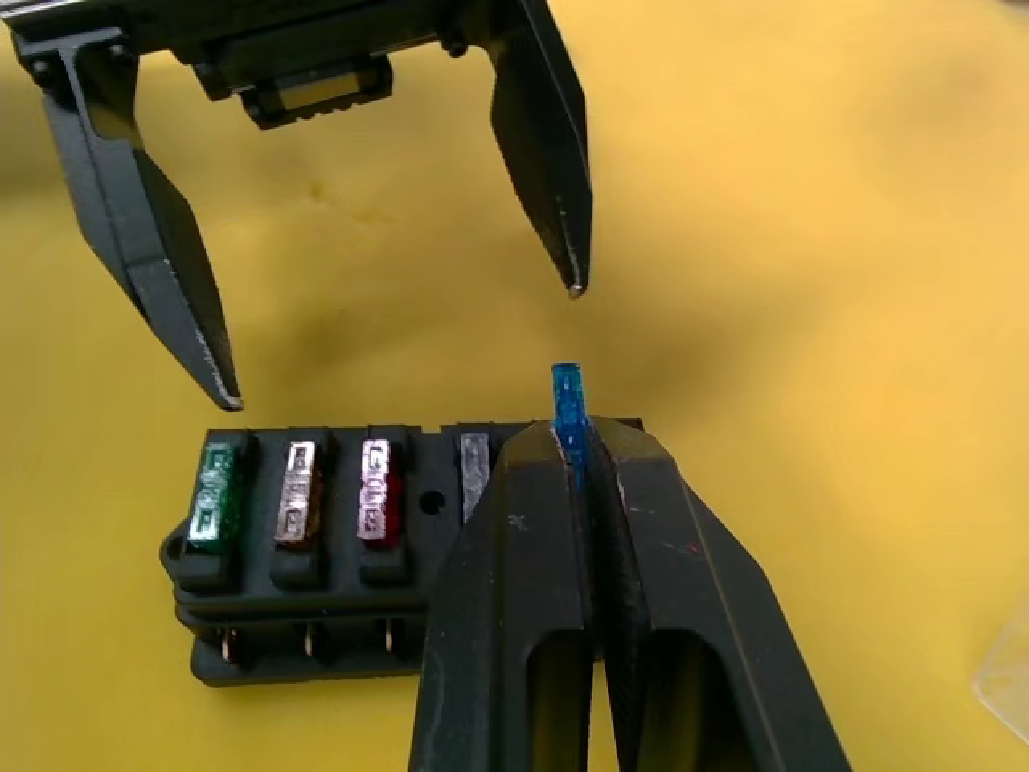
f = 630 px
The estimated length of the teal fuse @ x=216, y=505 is 21mm.
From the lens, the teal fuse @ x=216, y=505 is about 116mm away.
